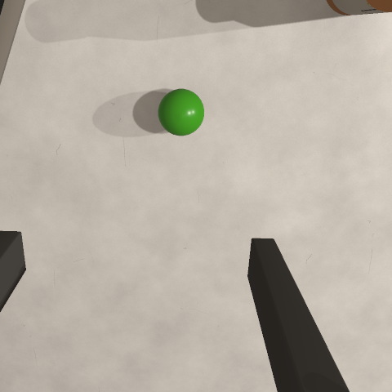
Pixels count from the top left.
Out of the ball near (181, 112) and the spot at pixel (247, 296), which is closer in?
The ball near (181, 112)
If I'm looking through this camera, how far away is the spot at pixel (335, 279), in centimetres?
45.7 centimetres
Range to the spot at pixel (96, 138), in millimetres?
397 millimetres
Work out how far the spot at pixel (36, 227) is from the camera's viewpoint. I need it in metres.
0.429 metres
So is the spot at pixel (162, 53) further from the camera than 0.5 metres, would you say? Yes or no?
No
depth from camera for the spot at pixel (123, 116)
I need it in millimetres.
390 millimetres
